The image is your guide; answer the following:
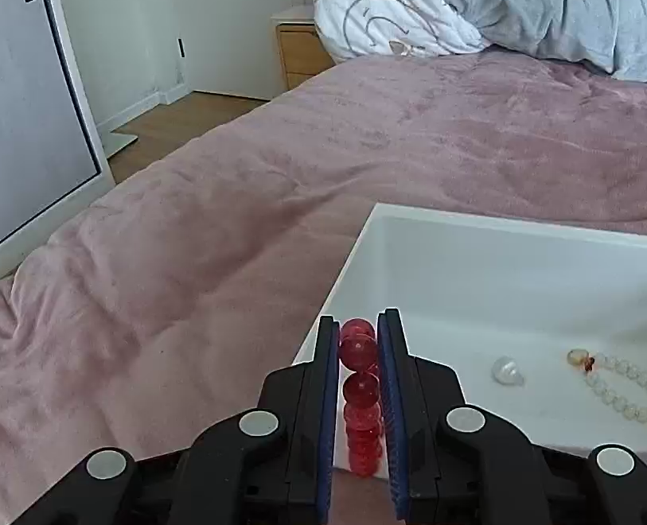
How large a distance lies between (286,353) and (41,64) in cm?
147.7

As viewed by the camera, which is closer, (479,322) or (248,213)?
(479,322)

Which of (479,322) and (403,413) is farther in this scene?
(479,322)

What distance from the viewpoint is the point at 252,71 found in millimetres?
2216

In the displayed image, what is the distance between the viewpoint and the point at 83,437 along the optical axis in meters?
0.319

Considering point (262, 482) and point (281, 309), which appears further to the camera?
point (281, 309)

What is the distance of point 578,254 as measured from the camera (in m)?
0.320

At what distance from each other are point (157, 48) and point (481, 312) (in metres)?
2.473

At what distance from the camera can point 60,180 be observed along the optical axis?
153.3 cm

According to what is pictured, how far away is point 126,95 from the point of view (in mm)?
2280

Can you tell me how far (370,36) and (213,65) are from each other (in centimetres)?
167.8

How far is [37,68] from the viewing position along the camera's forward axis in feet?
4.286

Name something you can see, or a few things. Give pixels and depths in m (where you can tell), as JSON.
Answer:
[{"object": "white bead bracelet", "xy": [623, 386]}, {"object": "red bead bracelet", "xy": [360, 394]}, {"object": "pink bedspread", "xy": [185, 262], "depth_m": 0.448}]

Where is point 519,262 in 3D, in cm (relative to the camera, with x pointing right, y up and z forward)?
(14.4, -0.2, 34.2)

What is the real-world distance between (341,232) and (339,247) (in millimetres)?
24

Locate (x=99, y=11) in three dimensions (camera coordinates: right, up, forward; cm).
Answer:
(-109.7, 116.4, 194.5)

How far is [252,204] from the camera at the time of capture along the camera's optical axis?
1.708ft

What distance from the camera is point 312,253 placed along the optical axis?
1.535 feet
